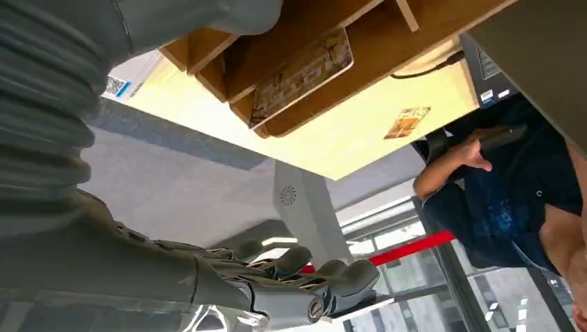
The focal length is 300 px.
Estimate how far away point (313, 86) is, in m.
0.128
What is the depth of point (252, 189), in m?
2.333
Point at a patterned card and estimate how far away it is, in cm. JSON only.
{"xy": [301, 71], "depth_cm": 14.2}
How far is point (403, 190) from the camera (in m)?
2.673
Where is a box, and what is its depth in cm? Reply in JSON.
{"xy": [208, 48], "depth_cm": 15.7}
